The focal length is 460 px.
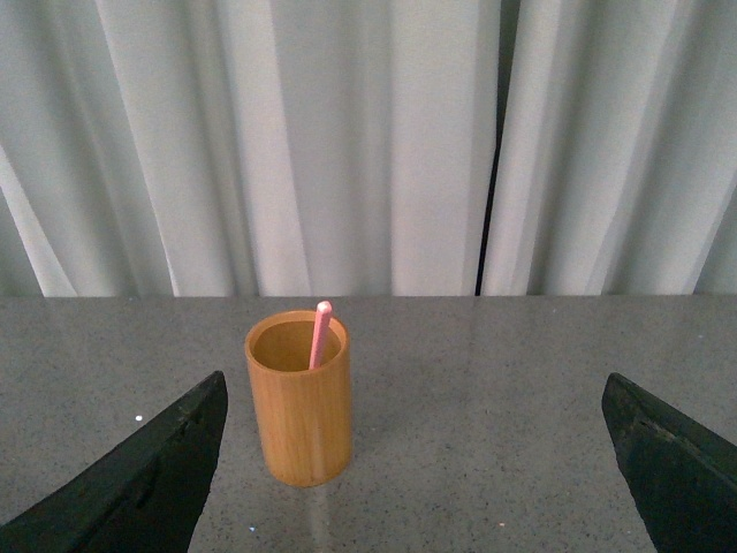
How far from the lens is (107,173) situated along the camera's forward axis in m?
0.633

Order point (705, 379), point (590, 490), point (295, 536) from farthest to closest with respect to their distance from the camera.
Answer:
point (705, 379) > point (590, 490) > point (295, 536)

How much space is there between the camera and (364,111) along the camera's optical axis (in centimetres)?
56.6

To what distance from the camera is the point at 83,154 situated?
59.9 centimetres

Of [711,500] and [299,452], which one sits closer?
[711,500]

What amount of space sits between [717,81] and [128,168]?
0.751 metres

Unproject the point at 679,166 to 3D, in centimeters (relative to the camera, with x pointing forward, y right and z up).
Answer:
(60.1, 41.1, 15.4)

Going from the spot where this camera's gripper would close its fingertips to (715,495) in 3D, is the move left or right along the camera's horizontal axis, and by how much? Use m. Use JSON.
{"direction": "right", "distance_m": 0.046}

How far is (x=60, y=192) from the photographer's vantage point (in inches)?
23.28

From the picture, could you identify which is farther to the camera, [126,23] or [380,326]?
[380,326]

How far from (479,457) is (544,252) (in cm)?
36.4

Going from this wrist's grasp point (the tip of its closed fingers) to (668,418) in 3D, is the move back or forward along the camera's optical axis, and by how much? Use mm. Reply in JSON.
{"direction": "back", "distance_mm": 19}

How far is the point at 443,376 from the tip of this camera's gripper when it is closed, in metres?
0.432

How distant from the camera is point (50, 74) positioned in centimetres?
53.6

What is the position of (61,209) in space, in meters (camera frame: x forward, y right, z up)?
(0.602, -0.408, 0.097)

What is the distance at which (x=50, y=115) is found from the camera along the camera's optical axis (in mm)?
549

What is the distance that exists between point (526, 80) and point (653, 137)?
0.209m

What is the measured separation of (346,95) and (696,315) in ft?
1.791

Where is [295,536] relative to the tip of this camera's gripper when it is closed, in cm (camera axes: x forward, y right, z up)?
(25.8, -6.6, -17.7)

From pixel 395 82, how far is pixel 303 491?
1.426 feet

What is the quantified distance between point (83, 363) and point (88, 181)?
0.246 meters

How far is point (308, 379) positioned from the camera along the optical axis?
0.334m

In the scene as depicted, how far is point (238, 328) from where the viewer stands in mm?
599

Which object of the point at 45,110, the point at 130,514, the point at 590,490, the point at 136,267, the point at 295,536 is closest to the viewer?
the point at 130,514

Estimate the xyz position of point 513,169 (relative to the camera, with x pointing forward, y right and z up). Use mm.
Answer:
(568, 178, 140)

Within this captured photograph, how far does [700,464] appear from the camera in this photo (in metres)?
0.073

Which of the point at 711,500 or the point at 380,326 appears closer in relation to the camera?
the point at 711,500
